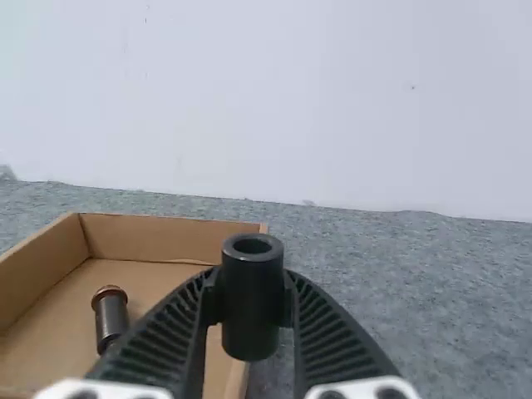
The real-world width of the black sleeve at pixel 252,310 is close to two centimetres.
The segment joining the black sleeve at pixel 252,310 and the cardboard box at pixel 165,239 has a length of twenty centimetres.
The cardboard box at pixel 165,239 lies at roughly twenty-nine centimetres from the camera.
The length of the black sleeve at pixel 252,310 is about four centimetres.
